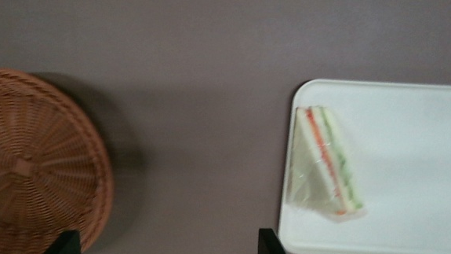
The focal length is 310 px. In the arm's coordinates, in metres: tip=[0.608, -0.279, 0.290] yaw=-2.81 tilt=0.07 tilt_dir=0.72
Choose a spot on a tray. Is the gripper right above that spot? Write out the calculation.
Tray: pixel (405, 174)
Where the gripper would land: (213, 129)
Offset right in the image: about 0.274 m
Offset up in the image: about -0.066 m
Image right, in the arm's axes = (cos(yaw), sin(yaw)) = (cos(-2.81), sin(-2.81)) = (-0.946, -0.326)
Image up, in the arm's axes = (-sin(yaw), cos(yaw)) = (0.326, -0.946)
Move = offset right * image right + offset up * image up = 0.274 * (-0.946, -0.326) + (-0.066) * (0.326, -0.946) = (-0.281, -0.027) m
Goal = tip + move = (0.608, -0.279) + (-0.281, -0.027) = (0.327, -0.306) m
Distance to move = sqrt((-0.281)^2 + (-0.027)^2) = 0.282 m
Lined up (within 0.02 m)? 0.282 >= 0.02, so no
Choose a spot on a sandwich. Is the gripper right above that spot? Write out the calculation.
Sandwich: pixel (326, 161)
Where the gripper would land: (213, 129)
Offset right in the image: about 0.161 m
Offset up in the image: about -0.046 m
Image right, in the arm's axes = (cos(yaw), sin(yaw)) = (cos(-2.81), sin(-2.81)) = (-0.946, -0.326)
Image up, in the arm's axes = (-sin(yaw), cos(yaw)) = (0.326, -0.946)
Move = offset right * image right + offset up * image up = 0.161 * (-0.946, -0.326) + (-0.046) * (0.326, -0.946) = (-0.167, -0.009) m
Goal = tip + move = (0.608, -0.279) + (-0.167, -0.009) = (0.441, -0.288) m
Distance to move = sqrt((-0.167)^2 + (-0.009)^2) = 0.167 m
Lined up (within 0.02 m)? 0.167 >= 0.02, so no
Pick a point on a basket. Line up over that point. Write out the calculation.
Basket: pixel (21, 165)
Where the gripper would land: (213, 129)
Offset right in the image: about -0.288 m
Offset up in the image: about -0.052 m
Image right, in the arm's axes = (cos(yaw), sin(yaw)) = (cos(-2.81), sin(-2.81)) = (-0.946, -0.326)
Image up, in the arm's axes = (-sin(yaw), cos(yaw)) = (0.326, -0.946)
Move = offset right * image right + offset up * image up = -0.288 * (-0.946, -0.326) + (-0.052) * (0.326, -0.946) = (0.255, 0.143) m
Goal = tip + move = (0.608, -0.279) + (0.255, 0.143) = (0.863, -0.136) m
Distance to move = sqrt(0.255^2 + 0.143^2) = 0.292 m
Already lined up (within 0.02 m)? 0.292 >= 0.02, so no
